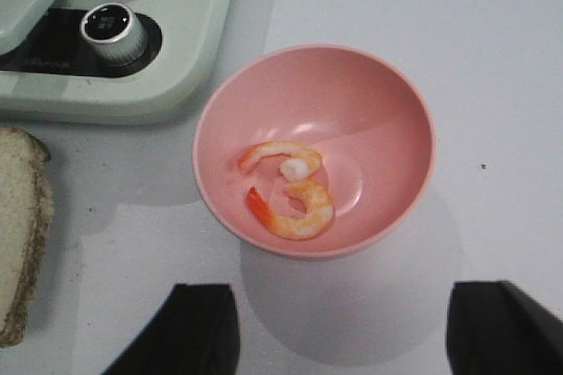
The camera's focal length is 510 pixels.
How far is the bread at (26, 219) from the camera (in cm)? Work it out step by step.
True size: about 11.3 cm
Edges: (26, 133), (26, 321)
Size in pixels = 321 - 133 = 188 px
Depth = focal length * true size / size in pixels = 510 * 11.3 / 188 = 30.7 cm
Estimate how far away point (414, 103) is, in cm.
30.2
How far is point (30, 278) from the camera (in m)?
0.30
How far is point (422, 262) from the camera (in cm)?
31.4
